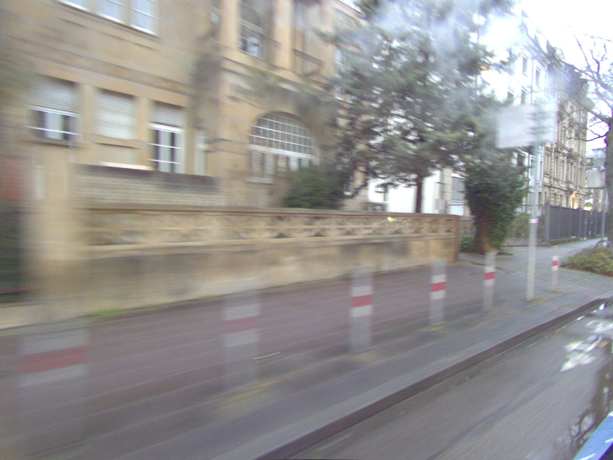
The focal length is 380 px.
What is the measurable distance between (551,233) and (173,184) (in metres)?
18.3

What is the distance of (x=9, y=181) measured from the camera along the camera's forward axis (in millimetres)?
4573

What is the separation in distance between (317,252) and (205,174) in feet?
14.2

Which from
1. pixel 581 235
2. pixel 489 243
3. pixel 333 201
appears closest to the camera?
pixel 333 201

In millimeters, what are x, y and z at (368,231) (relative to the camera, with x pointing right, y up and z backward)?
(1416, -34, -8591)

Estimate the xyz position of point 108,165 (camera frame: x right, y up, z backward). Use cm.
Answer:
(-529, 166, -1032)

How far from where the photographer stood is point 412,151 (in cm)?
899

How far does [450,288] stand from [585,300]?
2.38m

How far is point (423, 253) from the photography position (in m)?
10.2

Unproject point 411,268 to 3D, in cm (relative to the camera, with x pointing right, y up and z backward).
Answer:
(264, -93, -946)

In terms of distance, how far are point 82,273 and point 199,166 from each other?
24.6 feet

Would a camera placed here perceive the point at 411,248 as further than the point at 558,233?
No

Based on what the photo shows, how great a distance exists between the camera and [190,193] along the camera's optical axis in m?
9.85

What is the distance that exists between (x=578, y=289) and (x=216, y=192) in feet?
28.9

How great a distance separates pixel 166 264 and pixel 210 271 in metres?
0.70

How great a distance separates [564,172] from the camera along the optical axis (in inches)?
1638

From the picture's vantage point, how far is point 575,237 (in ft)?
72.9

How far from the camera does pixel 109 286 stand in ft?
16.2

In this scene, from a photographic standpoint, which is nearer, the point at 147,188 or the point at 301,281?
the point at 301,281

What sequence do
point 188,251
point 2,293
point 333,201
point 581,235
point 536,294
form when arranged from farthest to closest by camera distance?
point 581,235 > point 333,201 > point 536,294 > point 188,251 > point 2,293

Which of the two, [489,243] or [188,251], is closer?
[188,251]

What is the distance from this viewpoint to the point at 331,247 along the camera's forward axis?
7727mm

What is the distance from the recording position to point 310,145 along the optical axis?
12911 millimetres
